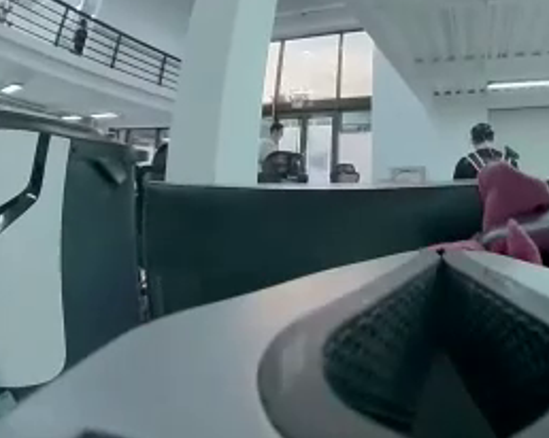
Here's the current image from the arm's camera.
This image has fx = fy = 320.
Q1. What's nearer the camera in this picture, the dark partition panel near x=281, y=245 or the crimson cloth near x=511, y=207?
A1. The crimson cloth is nearer the lens.

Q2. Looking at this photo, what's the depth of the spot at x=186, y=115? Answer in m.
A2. Approximately 1.210 m.

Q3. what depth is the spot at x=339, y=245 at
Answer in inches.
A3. 9.5 in.

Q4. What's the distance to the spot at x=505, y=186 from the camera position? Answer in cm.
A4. It's about 15.2 cm away.

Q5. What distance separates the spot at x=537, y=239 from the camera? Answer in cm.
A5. Depth: 13.3 cm.

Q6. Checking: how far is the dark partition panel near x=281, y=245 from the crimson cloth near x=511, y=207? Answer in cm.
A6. Estimated: 16.9 cm.

